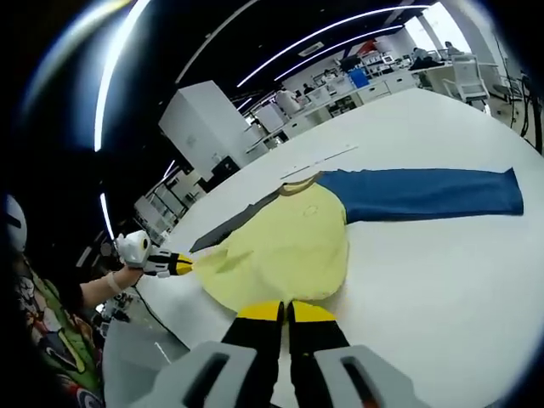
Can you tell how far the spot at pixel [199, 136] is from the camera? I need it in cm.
257.7 cm

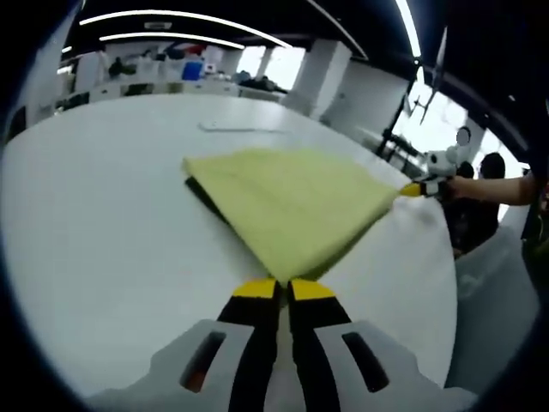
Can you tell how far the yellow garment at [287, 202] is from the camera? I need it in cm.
20.7 cm

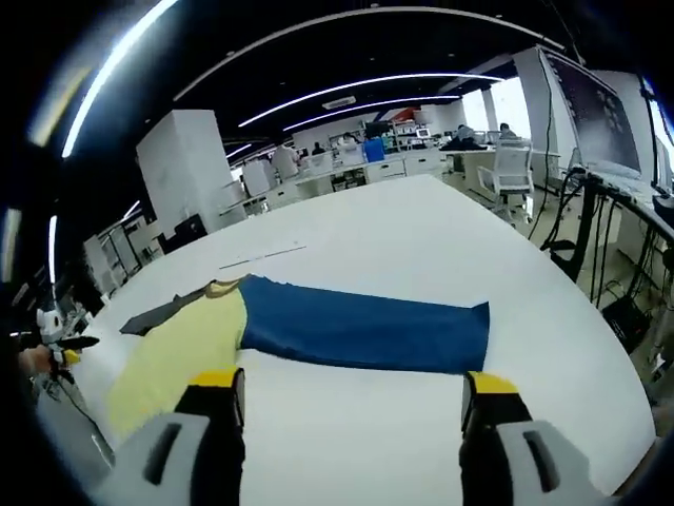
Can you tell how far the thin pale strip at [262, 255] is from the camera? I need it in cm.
56.1 cm

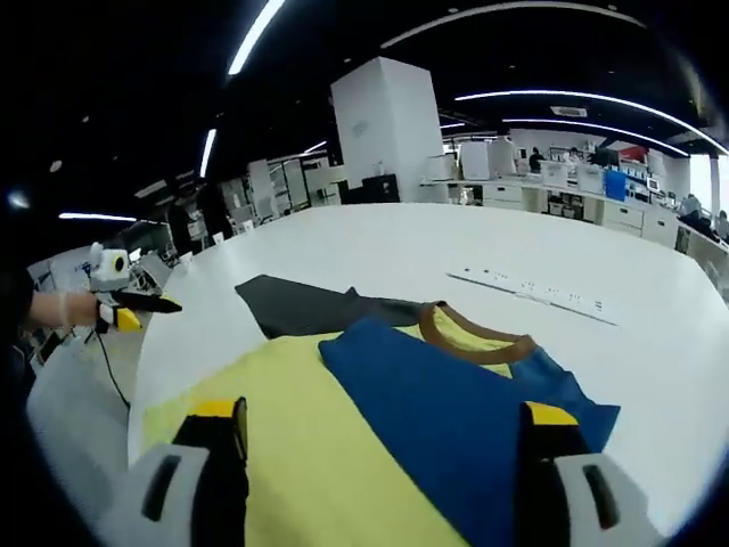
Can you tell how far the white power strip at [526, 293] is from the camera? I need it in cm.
29.8 cm

